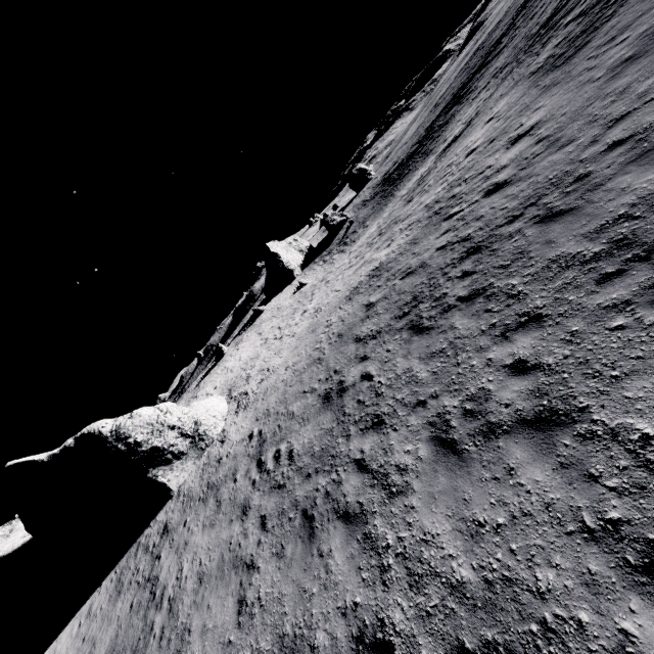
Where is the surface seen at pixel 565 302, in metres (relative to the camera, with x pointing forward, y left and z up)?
(5.79, -4.23, 0.43)

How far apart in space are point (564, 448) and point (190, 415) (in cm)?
1929

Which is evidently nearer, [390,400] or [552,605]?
[552,605]

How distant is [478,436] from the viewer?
5.59m

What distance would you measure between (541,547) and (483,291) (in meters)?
5.51

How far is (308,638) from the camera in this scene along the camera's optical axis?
5832 millimetres

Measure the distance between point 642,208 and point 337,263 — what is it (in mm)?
37510

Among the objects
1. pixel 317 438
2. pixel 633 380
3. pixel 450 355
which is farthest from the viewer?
pixel 317 438

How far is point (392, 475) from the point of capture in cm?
663

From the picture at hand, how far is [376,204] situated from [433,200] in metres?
31.3

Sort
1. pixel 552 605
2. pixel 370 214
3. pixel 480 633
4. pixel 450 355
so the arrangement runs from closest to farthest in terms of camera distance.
pixel 552 605 → pixel 480 633 → pixel 450 355 → pixel 370 214

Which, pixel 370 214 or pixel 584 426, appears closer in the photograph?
pixel 584 426

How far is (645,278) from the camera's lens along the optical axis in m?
4.88

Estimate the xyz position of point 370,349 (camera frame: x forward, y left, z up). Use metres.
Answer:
(11.21, -1.49, -0.79)

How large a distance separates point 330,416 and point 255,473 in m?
4.13

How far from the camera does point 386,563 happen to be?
5.49 meters

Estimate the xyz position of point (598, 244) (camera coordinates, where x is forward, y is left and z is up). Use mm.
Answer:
(5984, -4965, 1505)

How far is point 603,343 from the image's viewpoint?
480 centimetres

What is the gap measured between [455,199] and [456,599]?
46.2 ft

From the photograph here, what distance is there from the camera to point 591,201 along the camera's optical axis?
6.82 metres

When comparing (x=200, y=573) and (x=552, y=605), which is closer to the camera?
(x=552, y=605)

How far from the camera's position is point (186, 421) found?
753 inches

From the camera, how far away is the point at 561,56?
14.1m
